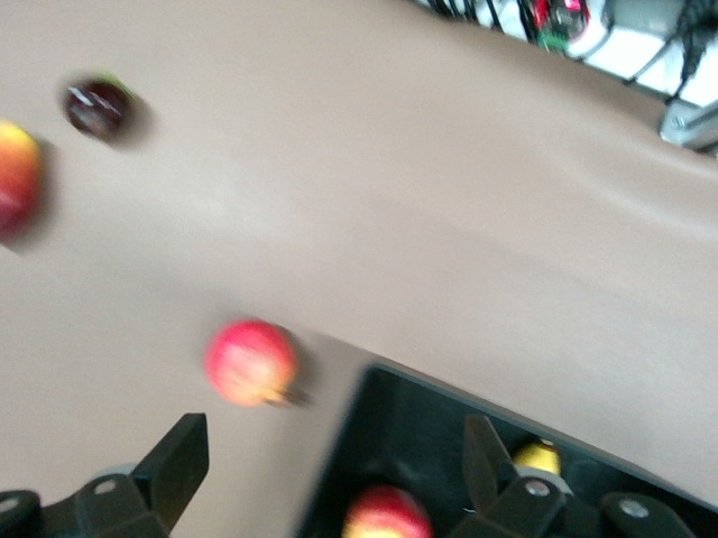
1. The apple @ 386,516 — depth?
Roughly 37.8 centimetres.
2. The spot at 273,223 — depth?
Roughly 45.5 centimetres.
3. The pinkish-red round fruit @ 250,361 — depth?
Roughly 38.1 centimetres.
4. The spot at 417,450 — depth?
Roughly 44.1 centimetres.
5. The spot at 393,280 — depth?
Roughly 44.8 centimetres.
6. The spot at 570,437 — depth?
Roughly 43.4 centimetres.
